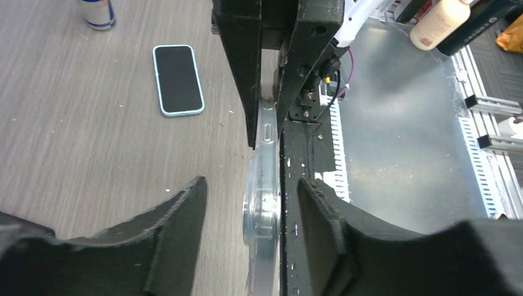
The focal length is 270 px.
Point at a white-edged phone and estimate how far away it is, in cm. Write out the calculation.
Pixel: (180, 95)
Endpoints: (157, 82), (198, 76)
Size in pixels = sqrt((198 - 157)**2 + (82 - 76)**2) = 41 px
Physical size ~ 7.5 cm
Distance = focal length * physical size / size in pixels = 270 * 7.5 / 41 = 49.4 cm
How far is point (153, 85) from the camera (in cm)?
49.5
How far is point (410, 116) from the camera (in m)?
0.623
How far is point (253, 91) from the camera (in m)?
0.173
